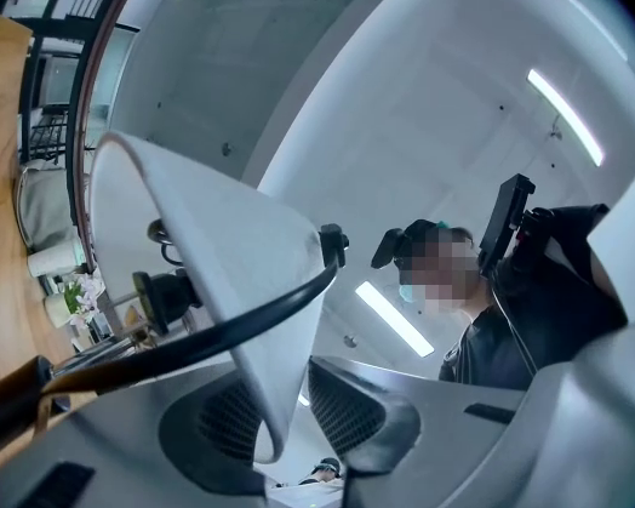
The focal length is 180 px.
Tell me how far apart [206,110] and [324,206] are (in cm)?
224.4

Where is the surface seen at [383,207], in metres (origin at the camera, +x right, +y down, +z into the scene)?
(0.829, -0.579, 2.236)

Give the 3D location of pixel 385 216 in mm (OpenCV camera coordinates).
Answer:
(863, -476, 2252)

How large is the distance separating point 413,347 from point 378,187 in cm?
190.8

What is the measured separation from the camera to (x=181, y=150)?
93.64 inches

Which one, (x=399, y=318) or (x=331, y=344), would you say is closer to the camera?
(x=399, y=318)

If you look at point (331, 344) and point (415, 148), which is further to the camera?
point (331, 344)

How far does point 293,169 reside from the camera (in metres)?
1.611

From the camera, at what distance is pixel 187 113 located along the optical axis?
6.956 feet

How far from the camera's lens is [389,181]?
7.006 feet

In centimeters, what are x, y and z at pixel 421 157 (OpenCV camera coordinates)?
(125.0, -116.3, 195.3)

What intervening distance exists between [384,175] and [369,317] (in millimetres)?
1941

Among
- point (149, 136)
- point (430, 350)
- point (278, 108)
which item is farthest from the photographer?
point (149, 136)

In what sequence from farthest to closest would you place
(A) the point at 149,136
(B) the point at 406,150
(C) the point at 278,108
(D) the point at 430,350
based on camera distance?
(A) the point at 149,136
(B) the point at 406,150
(D) the point at 430,350
(C) the point at 278,108

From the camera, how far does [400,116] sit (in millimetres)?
1874

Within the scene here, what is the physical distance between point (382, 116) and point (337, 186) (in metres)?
1.038

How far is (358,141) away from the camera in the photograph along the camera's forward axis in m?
2.064

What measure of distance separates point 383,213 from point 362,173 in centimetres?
55.8

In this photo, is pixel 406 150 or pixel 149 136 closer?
pixel 406 150

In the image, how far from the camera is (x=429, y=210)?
207.3 centimetres

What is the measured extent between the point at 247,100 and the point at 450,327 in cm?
396.1

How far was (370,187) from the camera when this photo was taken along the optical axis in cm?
221.6

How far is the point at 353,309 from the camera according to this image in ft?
8.692
